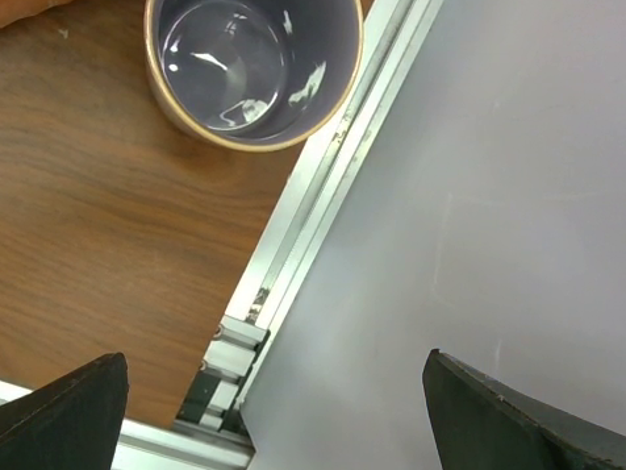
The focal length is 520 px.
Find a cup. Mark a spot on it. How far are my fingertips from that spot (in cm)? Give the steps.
Where the fingertips would meet: pixel (273, 364), depth ≈ 14.9 cm
Cup: pixel (251, 57), depth ≈ 29.7 cm
Ahead = object depth - fingertip depth = 29.7 - 14.9 = 14.8 cm
Right of the fingertips ≈ -1.4 cm
Down from the fingertips ≈ -15.9 cm
Straight-line distance = √(ahead² + right² + down²) = √(14.8² + (-1.4)² + (-15.9)²) = 21.8 cm
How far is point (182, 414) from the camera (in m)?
0.382
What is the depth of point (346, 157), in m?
0.368
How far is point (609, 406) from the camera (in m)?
0.164
